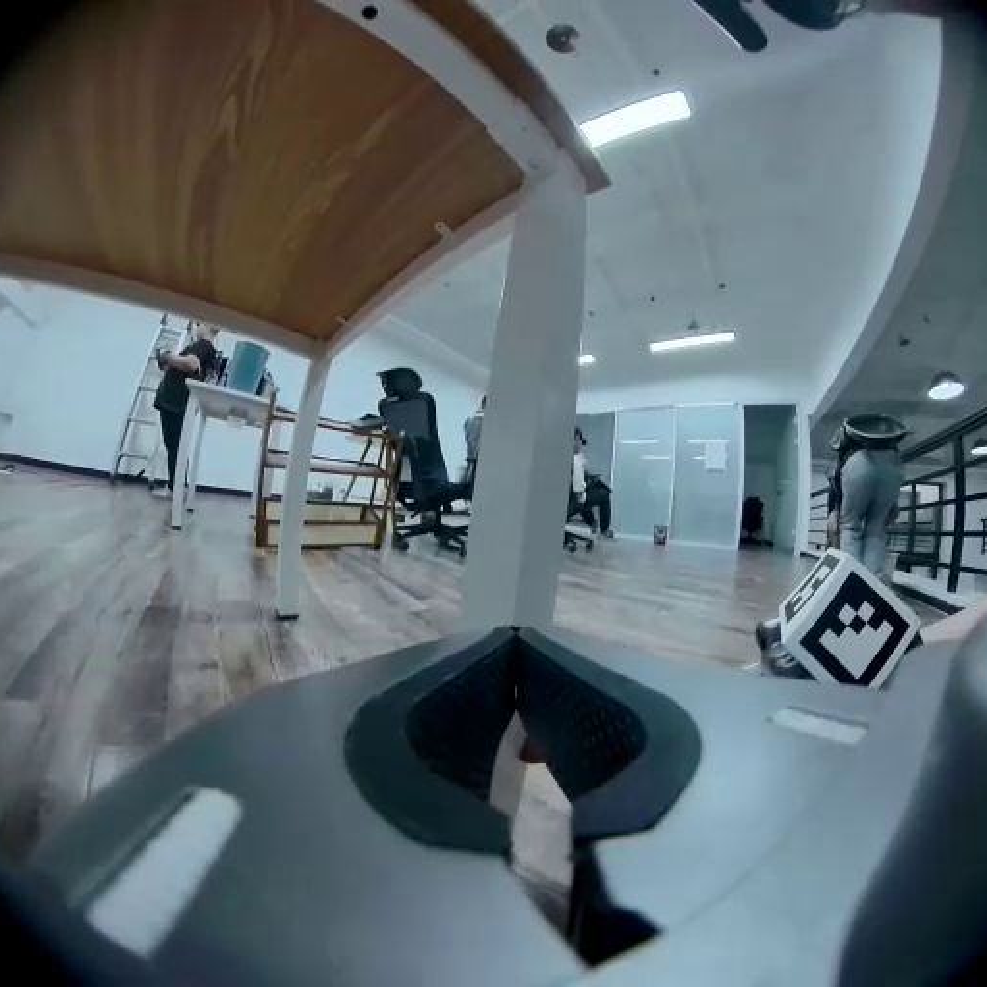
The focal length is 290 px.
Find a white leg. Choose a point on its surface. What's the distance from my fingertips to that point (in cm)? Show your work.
Where the fingertips would meet: pixel (531, 622), depth ≈ 11.0 cm
White leg: pixel (534, 386), depth ≈ 18.3 cm
Ahead = object depth - fingertip depth = 18.3 - 11.0 = 7.3 cm
Right of the fingertips ≈ 0.7 cm
Down from the fingertips ≈ -12.0 cm
Total distance = √(ahead² + right² + down²) = √(7.3² + 0.7² + (-12.0)²) = 14.1 cm
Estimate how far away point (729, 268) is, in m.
2.793
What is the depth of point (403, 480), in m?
1.746
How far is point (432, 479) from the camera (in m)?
1.722
